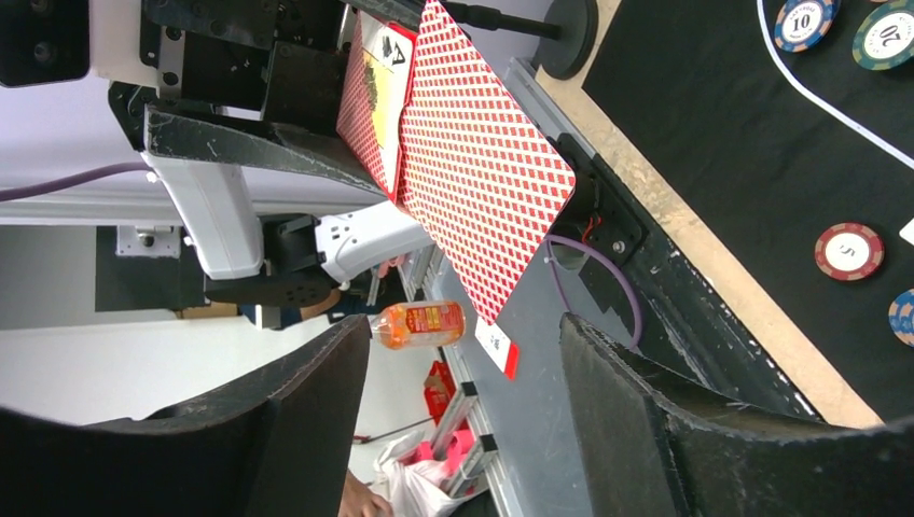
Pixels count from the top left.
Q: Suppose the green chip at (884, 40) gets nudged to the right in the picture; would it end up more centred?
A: No.
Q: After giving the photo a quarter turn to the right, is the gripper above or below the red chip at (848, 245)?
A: Above.
